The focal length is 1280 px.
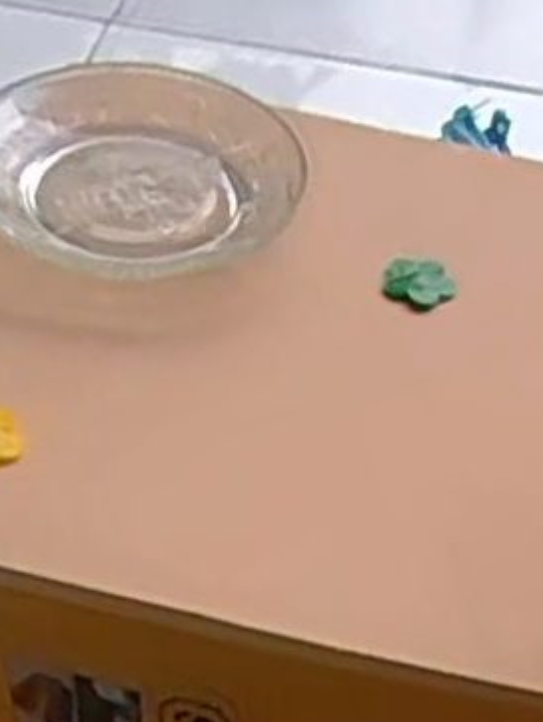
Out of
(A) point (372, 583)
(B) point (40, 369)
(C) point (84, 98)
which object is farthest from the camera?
(C) point (84, 98)

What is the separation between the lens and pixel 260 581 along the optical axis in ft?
1.093

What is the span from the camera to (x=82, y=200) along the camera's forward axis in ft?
1.419

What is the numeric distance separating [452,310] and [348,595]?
0.127 meters

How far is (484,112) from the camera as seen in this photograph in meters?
0.844

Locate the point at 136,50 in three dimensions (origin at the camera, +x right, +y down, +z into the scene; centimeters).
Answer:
(-10.6, -24.1, 104.2)

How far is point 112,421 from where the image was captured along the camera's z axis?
37.7 cm

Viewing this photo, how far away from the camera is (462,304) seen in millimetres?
425

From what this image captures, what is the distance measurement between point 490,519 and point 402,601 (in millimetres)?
39

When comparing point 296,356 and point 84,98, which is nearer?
point 296,356

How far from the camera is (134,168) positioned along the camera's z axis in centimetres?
44.9

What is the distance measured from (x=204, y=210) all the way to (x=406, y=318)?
7.8cm

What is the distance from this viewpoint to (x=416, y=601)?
1.089ft

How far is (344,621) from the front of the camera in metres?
0.325

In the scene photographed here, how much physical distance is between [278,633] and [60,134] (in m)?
0.207

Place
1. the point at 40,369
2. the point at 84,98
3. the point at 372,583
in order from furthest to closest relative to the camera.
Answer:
the point at 84,98 → the point at 40,369 → the point at 372,583

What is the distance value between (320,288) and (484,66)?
1649 mm

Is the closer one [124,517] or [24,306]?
[124,517]

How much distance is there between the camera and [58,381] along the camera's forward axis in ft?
1.259

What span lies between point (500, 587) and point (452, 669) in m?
0.029

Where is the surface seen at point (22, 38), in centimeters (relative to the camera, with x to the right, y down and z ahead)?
(-20.1, -25.8, 107.5)

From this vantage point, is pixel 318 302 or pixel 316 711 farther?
pixel 318 302

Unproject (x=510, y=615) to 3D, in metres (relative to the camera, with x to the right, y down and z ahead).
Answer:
(0.063, 0.067, 0.332)
